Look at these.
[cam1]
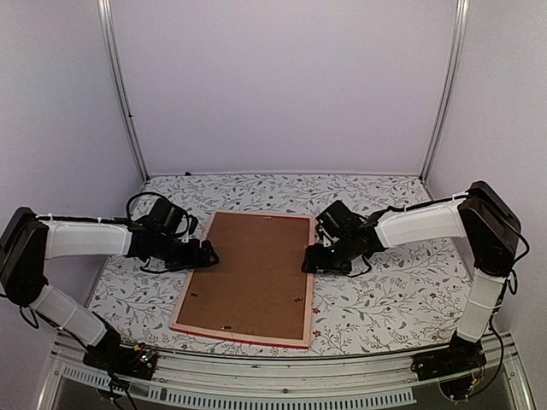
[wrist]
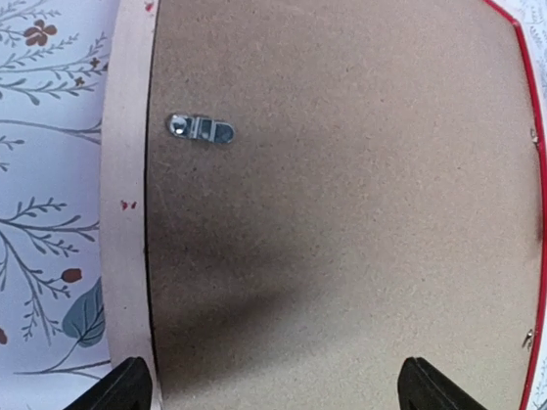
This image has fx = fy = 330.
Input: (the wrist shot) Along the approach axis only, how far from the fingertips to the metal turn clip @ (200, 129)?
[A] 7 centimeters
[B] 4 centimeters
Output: A
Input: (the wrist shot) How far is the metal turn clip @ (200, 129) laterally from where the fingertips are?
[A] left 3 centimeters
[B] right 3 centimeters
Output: A
